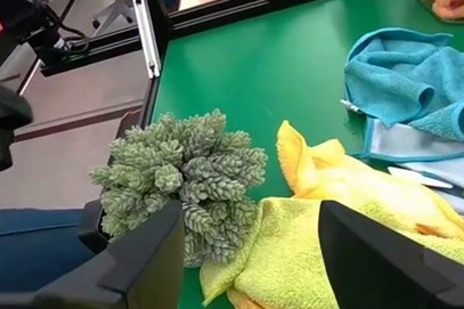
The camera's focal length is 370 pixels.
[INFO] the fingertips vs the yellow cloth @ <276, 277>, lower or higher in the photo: higher
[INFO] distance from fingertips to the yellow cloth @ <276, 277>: 201 mm
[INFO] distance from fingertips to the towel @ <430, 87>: 336 mm
